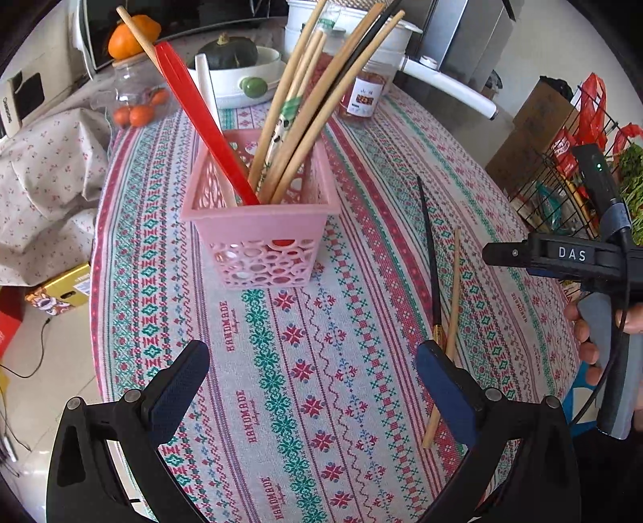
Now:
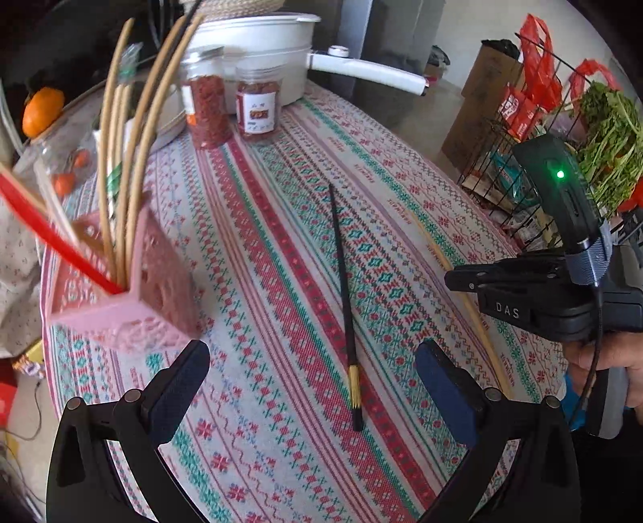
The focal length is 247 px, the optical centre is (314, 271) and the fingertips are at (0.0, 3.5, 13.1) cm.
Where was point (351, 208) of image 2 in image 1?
[435, 200]
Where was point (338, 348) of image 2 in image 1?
[427, 309]
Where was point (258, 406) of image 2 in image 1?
[359, 350]
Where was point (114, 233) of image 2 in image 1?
[273, 155]
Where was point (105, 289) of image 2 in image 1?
[248, 203]
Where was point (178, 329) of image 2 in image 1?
[313, 262]
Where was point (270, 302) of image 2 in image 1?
[375, 260]
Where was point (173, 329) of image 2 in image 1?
[310, 260]
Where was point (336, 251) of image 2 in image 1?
[425, 231]
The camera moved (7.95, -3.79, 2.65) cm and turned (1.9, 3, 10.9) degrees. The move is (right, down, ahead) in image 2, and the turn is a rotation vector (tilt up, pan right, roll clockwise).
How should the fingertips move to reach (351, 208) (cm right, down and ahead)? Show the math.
Match in image 1: (435, 200)
Lens distortion: too large to triangulate
Depth by eye ≈ 26.3 cm
Right of the camera ≈ 4.1 cm
Down from the camera ≈ -6.8 cm
From the fingertips = (right, down, depth) - fingertips = (4.1, -6.8, 26.3) - (0.0, 3.5, 13.1) = (4.1, -10.3, 13.2) cm
Would closing now pinch that exact spot? no
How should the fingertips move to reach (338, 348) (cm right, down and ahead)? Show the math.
Match in image 1: (427, 309)
Lens distortion: too large to triangulate
Depth by eye ≈ 18.8 cm
Right of the camera ≈ 2.0 cm
Down from the camera ≈ 6.1 cm
From the fingertips = (right, down, depth) - fingertips = (2.0, 6.1, 18.8) - (0.0, 3.5, 13.1) = (2.0, 2.6, 5.7) cm
Would closing now pinch that exact spot? no
